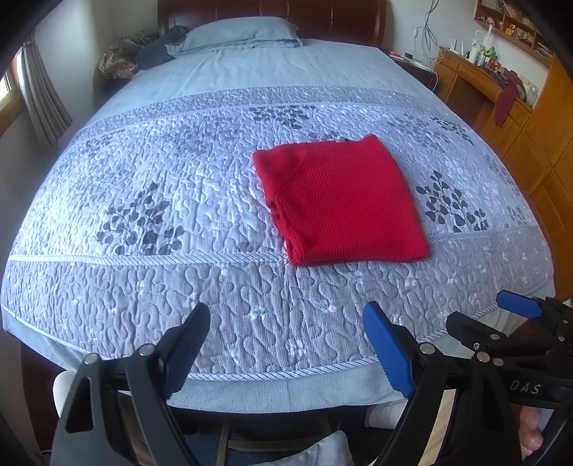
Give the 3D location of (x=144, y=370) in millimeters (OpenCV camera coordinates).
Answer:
(-56, 50, 63)

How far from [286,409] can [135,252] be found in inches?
12.39

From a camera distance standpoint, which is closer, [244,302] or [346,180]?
[244,302]

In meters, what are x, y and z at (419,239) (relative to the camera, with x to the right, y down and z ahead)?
(0.195, -0.006, 0.279)

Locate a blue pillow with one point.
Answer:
[243,34]

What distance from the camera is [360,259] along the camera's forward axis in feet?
0.94

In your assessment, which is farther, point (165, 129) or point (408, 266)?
point (165, 129)

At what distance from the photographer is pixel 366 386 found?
228 mm

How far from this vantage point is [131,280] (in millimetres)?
263

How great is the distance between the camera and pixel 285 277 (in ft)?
0.93

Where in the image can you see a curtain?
[43,96]

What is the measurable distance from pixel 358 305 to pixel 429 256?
0.505ft

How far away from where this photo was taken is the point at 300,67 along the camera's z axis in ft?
2.39

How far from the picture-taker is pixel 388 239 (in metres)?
0.28

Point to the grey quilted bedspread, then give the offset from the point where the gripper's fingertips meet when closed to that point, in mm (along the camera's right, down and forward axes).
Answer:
(178, 214), offset (-179, -83, 203)

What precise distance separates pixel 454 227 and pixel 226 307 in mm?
414

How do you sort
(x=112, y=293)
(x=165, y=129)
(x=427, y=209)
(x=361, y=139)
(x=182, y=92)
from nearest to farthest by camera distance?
(x=112, y=293) → (x=427, y=209) → (x=361, y=139) → (x=165, y=129) → (x=182, y=92)

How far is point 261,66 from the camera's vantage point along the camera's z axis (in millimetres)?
737

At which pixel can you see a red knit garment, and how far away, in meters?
(340,200), 0.313 meters

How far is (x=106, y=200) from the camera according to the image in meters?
0.34

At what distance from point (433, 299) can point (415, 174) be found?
26.1 cm
